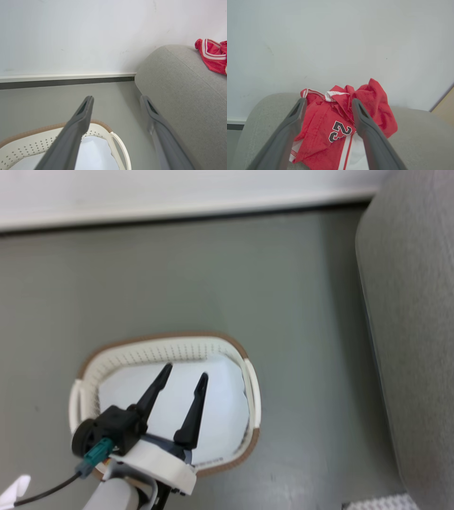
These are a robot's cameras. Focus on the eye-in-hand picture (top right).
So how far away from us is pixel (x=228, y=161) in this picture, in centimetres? 37.5 centimetres.
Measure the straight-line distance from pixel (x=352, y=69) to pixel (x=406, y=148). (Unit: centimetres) 36.8 centimetres
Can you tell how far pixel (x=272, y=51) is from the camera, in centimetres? Looks like 40.0 centimetres.
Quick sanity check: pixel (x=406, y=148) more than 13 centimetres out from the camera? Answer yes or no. yes
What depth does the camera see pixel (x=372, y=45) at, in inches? Depth: 20.8 inches.
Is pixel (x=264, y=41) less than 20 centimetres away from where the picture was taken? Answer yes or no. no
